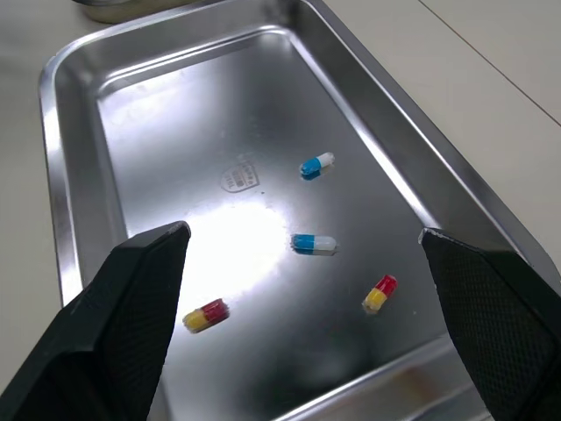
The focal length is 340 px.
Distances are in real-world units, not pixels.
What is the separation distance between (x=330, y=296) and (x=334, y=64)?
172 millimetres

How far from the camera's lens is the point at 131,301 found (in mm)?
63

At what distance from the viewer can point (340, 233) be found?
196 millimetres

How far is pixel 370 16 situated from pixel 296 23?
69 mm

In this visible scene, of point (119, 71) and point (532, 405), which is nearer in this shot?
point (532, 405)

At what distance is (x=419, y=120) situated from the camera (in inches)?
8.08

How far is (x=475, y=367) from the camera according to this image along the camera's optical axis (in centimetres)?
7.6

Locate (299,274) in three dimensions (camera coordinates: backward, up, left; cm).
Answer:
(-18.4, -3.4, -0.9)

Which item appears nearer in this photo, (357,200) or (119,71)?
(357,200)

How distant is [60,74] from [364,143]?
218mm

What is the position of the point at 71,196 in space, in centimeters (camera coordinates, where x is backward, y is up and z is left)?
(-19.0, 0.9, 11.8)

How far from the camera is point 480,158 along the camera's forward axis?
21.5 cm

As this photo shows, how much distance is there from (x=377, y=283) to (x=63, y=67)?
0.846ft

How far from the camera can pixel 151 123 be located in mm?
243

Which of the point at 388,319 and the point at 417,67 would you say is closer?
the point at 388,319

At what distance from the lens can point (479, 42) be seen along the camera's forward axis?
273mm

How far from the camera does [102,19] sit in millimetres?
300

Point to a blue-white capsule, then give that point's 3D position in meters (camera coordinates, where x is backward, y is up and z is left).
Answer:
[313,244], at (-0.190, -0.018, -0.017)
